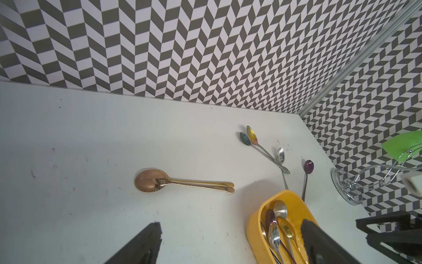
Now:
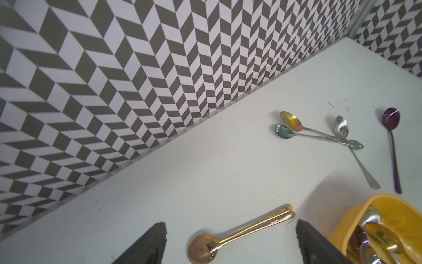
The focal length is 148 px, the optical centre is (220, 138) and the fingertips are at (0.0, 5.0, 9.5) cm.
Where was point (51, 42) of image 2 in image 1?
out of view
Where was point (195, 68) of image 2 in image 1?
[188, 54]
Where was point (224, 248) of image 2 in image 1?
[171, 187]
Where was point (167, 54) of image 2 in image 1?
[173, 28]
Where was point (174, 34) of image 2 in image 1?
[184, 19]
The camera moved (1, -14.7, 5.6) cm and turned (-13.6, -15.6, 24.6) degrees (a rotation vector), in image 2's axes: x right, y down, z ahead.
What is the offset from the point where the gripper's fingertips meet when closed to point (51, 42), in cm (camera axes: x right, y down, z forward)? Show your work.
Match in image 1: out of view, so can't triangulate
Estimated depth: about 15.6 cm
Right of the camera: about -17.8 cm
Down from the camera: about -9.6 cm
Offset = (right, down, depth) - fingertips = (-17.8, -9.6, 15.6) - (0.0, 5.0, 9.5) = (-17.8, -14.6, 6.1) cm
Between the fingers? no
